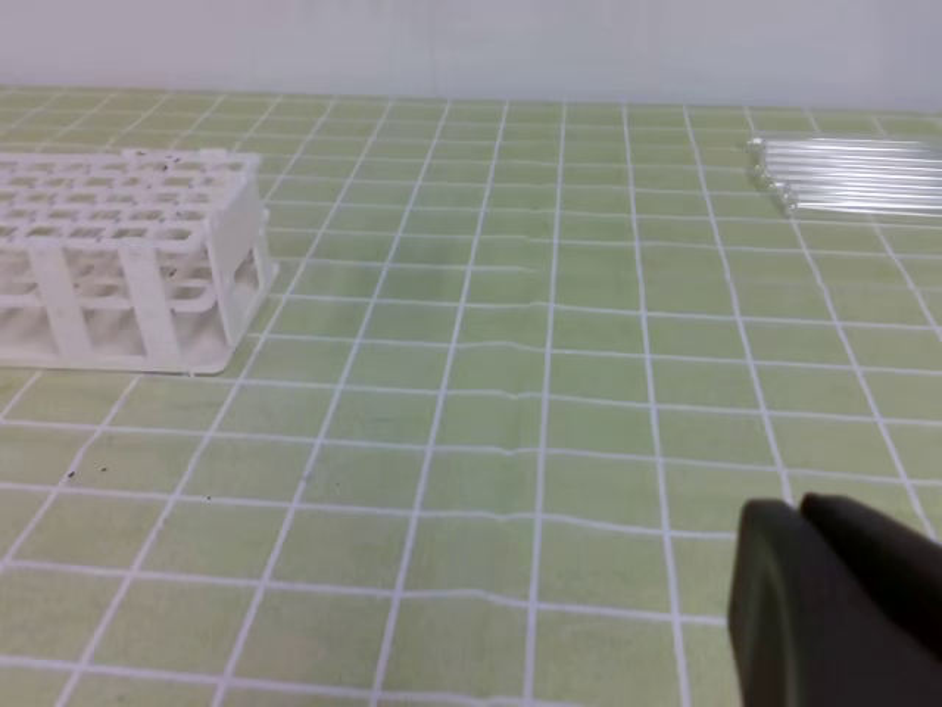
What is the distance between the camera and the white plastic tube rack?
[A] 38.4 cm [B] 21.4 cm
[A] 38.4 cm
